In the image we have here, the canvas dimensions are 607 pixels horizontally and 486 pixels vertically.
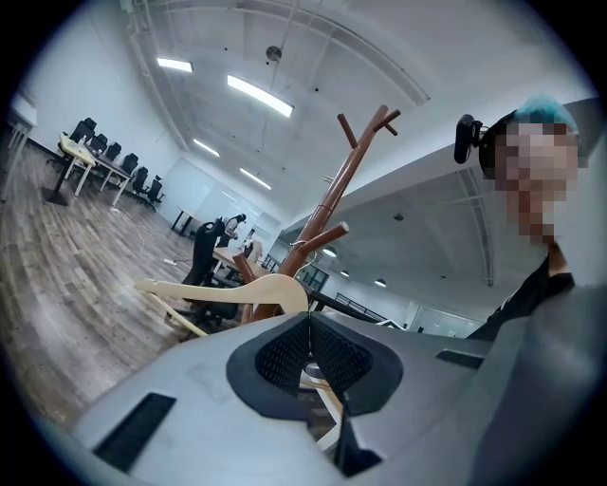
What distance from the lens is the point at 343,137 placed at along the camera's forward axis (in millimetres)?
2249

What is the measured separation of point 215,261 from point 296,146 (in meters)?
3.126

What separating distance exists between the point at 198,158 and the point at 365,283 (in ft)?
28.104

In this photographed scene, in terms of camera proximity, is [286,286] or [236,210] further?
[236,210]

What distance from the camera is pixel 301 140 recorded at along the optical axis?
288.3 centimetres

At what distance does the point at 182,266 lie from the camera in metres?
2.120

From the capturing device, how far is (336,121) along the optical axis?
6.688 feet

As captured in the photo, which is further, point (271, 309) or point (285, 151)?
point (285, 151)

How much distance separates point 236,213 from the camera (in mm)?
5041

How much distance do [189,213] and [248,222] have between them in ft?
7.320

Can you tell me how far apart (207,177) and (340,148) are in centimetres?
494.0

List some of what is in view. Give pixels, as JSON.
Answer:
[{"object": "hanger", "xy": [223, 293]}]

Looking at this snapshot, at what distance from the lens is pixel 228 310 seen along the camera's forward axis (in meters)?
1.091

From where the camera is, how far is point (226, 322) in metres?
1.549

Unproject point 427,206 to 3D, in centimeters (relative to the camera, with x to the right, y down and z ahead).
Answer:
(235.2, -68.6, 225.9)

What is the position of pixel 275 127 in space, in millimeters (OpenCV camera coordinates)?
(-718, -2687, 2816)

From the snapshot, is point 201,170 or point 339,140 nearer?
point 339,140

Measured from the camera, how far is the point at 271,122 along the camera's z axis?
2.722 metres
